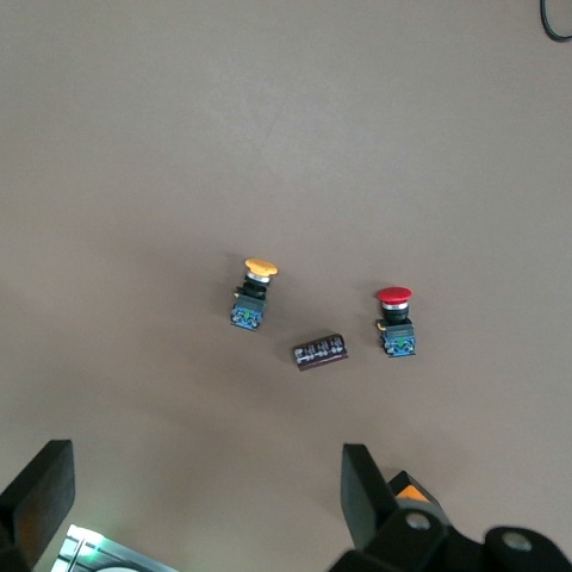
Question: Is the statement 'the red-capped button at (395, 294) is to the right of the gripper, as the camera sees it' true or false?
Answer: true

Question: Which half of a mirrored copy of this photo contains the red-capped button at (395, 294), left or right?
Answer: left

